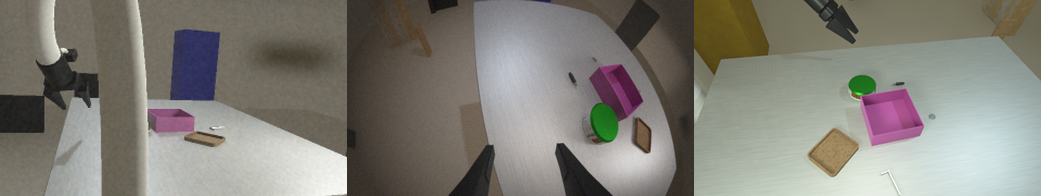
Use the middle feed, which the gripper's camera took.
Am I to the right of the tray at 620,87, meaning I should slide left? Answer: nope
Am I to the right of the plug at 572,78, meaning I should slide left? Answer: nope
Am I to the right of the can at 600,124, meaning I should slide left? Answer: nope
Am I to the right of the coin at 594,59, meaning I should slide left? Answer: nope
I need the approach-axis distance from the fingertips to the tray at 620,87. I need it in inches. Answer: Something like 7.8 inches.
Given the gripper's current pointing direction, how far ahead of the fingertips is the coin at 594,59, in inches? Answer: Estimated 10.2 inches.
